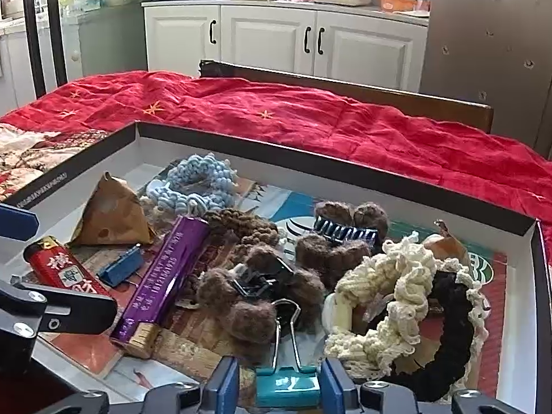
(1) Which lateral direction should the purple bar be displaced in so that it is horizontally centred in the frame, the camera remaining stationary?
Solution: Right
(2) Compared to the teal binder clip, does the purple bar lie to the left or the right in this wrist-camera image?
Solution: Left
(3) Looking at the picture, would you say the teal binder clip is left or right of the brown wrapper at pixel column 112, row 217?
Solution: Right
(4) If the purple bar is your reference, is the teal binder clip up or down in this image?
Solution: Down
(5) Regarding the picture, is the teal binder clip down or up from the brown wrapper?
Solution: Down
